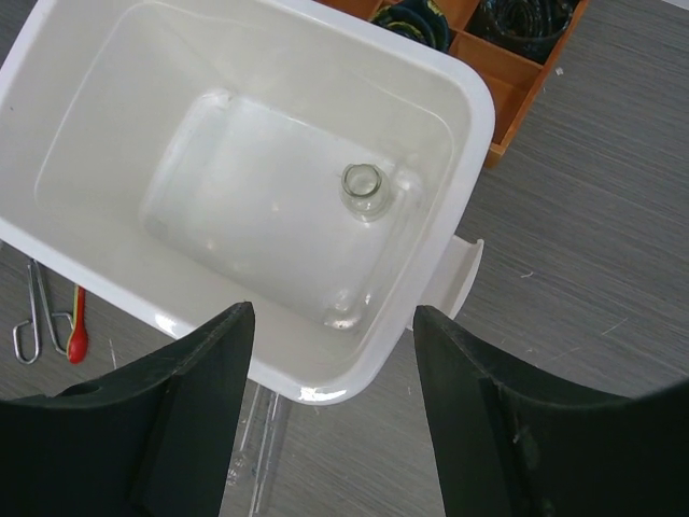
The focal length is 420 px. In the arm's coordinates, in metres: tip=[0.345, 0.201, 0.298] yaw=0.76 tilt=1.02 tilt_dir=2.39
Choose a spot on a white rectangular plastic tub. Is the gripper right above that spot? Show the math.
White rectangular plastic tub: pixel (180, 135)
Where the gripper would land: (368, 321)
Gap right in the picture ≈ -0.206 m
Gap up in the picture ≈ 0.207 m
Picture right, in the arm's axes = (cos(yaw), sin(yaw)) = (cos(0.76), sin(0.76)) = (0.725, 0.689)
Picture up, in the arm's axes = (-sin(yaw), cos(yaw)) = (-0.689, 0.725)
Move = gap right × picture right + gap up × picture up = -0.206 × (0.725, 0.689) + 0.207 × (-0.689, 0.725) = (-0.292, 0.008) m
Target = tip + move = (0.345, 0.201) + (-0.292, 0.008) = (0.053, 0.209) m
Length of the move = √((-0.292)² + 0.008²) = 0.292 m
Lined up (within 0.02 m)? 0.292 ≥ 0.02, so no
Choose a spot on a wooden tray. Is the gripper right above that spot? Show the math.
Wooden tray: pixel (512, 78)
Where the gripper would land: (368, 321)
Gap right in the picture ≈ 0.148 m
Gap up in the picture ≈ 0.237 m
Picture right, in the arm's axes = (cos(yaw), sin(yaw)) = (cos(0.76), sin(0.76)) = (0.725, 0.689)
Picture up, in the arm's axes = (-sin(yaw), cos(yaw)) = (-0.689, 0.725)
Move = gap right × picture right + gap up × picture up = 0.148 × (0.725, 0.689) + 0.237 × (-0.689, 0.725) = (-0.056, 0.274) m
Target = tip + move = (0.345, 0.201) + (-0.056, 0.274) = (0.289, 0.475) m
Length of the move = √((-0.056)² + 0.274²) = 0.280 m
Lined up (within 0.02 m)? 0.280 ≥ 0.02, so no
